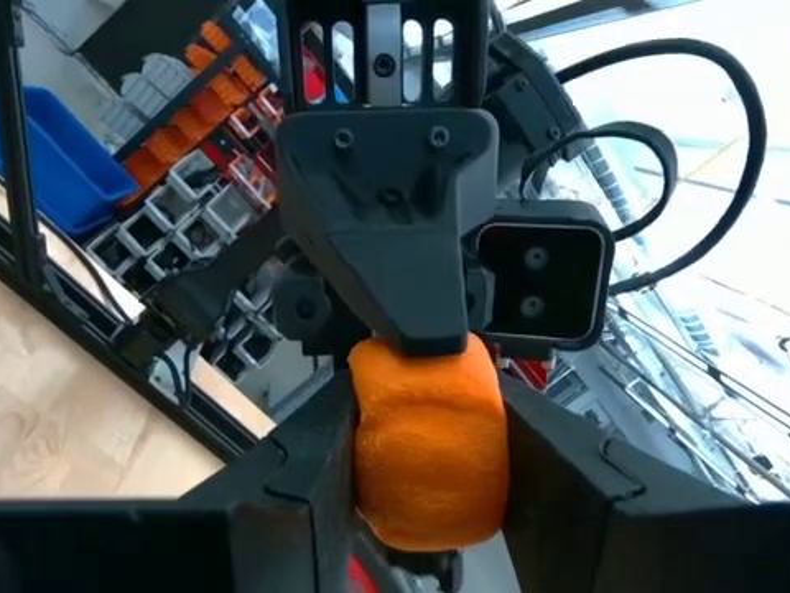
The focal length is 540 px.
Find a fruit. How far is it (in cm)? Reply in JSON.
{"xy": [428, 445], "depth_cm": 8.4}
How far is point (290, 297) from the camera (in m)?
0.179
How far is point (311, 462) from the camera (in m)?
0.067
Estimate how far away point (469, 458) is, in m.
0.084
